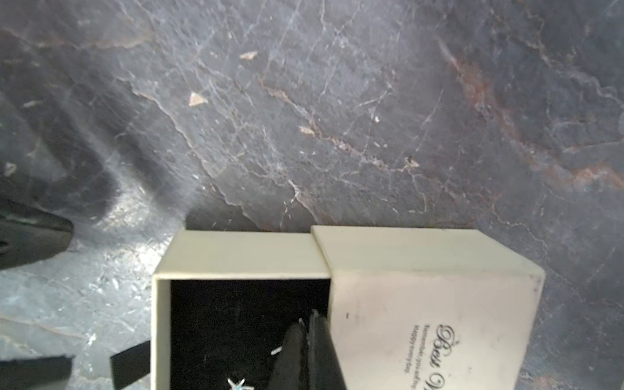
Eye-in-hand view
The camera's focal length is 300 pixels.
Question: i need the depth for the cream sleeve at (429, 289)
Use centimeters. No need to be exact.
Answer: Close to 10 cm.

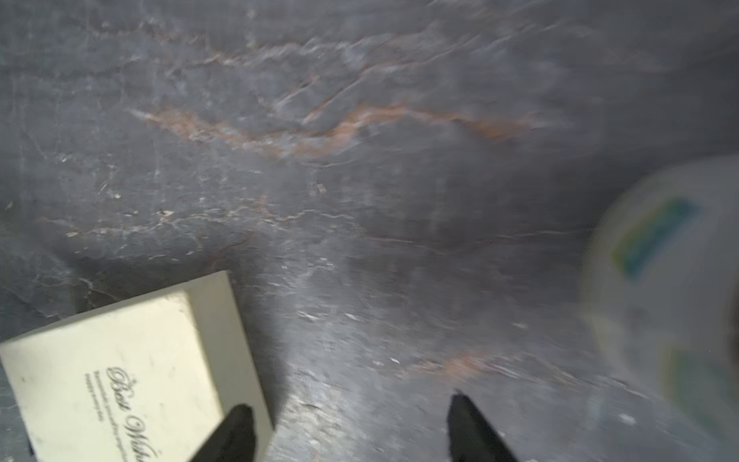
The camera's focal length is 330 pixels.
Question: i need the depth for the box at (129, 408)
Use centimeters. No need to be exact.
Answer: Close to 12 cm.

